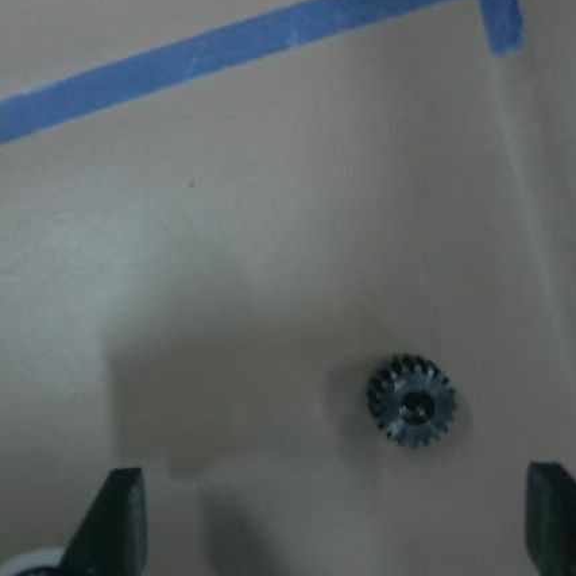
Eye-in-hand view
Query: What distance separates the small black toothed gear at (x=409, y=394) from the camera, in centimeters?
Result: around 16.5 centimeters
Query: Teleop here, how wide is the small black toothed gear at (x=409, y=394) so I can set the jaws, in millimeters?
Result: around 24 millimeters
